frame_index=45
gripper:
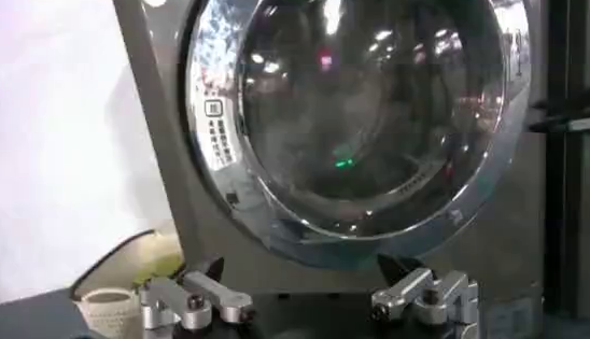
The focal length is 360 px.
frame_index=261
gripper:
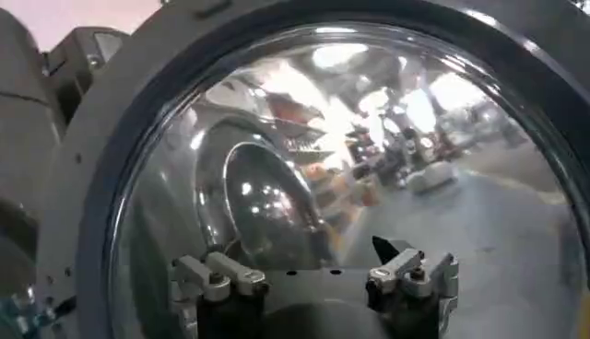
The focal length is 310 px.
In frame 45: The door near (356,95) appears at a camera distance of 59.2 cm.
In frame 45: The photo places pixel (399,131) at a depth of 60.7 cm.
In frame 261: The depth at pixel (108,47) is 49.3 cm.
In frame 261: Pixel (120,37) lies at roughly 51.5 cm from the camera.
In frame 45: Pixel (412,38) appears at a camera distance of 57.8 cm.
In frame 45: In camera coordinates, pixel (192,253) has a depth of 58.4 cm.
